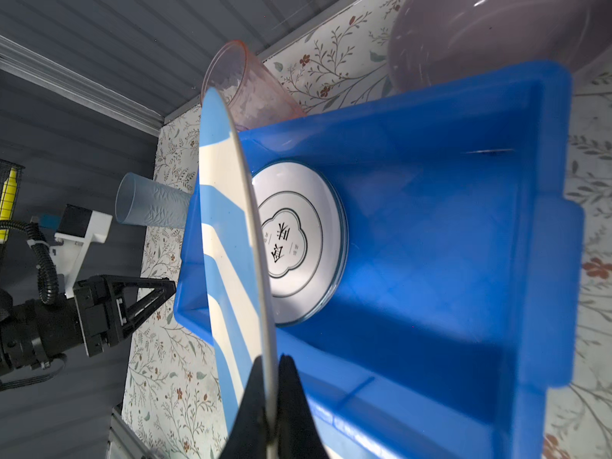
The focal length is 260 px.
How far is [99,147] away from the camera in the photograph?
60.2 centimetres

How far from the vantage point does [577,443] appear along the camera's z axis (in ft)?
0.668

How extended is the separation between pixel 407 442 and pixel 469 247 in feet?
0.512

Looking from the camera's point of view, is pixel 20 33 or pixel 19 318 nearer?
pixel 19 318

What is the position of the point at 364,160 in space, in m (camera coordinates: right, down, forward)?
(0.065, -0.075, 0.308)

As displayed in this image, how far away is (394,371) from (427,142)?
0.206m

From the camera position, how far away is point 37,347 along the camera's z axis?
8.54 inches

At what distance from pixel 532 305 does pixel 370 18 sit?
1.161 ft

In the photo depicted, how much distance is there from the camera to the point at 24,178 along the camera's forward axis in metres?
0.481

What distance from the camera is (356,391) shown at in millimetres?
238

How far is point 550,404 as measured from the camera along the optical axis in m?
0.213

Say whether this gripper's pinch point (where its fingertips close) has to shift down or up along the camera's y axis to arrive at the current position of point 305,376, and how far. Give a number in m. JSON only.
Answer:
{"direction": "down", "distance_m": 0.081}

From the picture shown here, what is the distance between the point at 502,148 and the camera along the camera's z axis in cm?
24.2

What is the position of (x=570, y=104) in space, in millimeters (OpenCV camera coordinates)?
(141, -63, 156)

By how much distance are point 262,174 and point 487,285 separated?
277 millimetres

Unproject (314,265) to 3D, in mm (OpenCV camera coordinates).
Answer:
(7, 40, 313)

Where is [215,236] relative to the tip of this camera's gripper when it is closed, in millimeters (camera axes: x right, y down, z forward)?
(-37, -45, 41)

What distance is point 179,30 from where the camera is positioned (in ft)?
1.453

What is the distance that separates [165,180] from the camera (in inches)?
24.21

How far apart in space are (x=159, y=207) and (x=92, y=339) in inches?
9.34

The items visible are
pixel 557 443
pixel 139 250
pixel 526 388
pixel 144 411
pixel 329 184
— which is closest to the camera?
pixel 526 388

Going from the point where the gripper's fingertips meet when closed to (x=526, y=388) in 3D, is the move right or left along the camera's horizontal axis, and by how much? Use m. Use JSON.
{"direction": "right", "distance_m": 0.124}

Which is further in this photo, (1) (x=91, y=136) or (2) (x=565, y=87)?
(1) (x=91, y=136)

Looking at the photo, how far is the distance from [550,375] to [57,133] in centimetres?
84.7

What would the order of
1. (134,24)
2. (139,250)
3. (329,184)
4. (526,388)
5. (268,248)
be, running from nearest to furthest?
(526,388) < (329,184) < (268,248) < (134,24) < (139,250)

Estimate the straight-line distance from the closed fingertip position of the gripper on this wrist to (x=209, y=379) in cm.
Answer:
40.9

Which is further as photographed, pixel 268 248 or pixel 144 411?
pixel 144 411
